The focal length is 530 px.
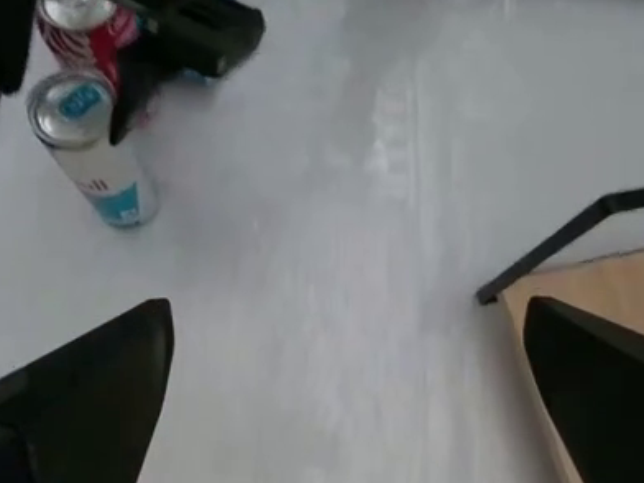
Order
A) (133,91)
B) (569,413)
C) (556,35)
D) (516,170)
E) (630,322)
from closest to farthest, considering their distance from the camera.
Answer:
(569,413) < (133,91) < (630,322) < (516,170) < (556,35)

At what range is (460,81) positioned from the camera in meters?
0.50

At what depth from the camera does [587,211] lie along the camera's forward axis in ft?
0.90

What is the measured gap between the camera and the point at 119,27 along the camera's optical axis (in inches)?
13.79

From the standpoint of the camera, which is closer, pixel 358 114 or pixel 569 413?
pixel 569 413

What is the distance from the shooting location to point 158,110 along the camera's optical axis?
18.13 inches

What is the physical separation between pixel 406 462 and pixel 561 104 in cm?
34.5

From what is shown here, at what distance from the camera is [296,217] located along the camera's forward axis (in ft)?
1.43

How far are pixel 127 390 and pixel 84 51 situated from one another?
33.1cm

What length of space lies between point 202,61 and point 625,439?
0.21 m

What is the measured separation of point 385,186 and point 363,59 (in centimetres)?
12.9

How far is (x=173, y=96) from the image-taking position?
0.47 m

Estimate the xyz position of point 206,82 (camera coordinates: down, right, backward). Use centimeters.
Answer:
(-14.1, -10.3, -47.0)

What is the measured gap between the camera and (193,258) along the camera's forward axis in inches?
16.43

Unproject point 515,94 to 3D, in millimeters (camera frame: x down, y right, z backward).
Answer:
(-135, 176, -497)

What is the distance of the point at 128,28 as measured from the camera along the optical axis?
35.8 centimetres

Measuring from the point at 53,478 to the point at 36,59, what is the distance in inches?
19.60

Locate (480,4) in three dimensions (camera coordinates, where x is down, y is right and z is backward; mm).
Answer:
(-233, 155, -530)

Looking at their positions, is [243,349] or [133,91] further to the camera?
[243,349]

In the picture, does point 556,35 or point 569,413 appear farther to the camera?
point 556,35

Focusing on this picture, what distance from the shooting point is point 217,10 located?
0.24 m

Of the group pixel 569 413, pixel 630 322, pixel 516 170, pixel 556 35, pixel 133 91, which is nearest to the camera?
pixel 569 413

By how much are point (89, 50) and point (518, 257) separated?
1.167 feet
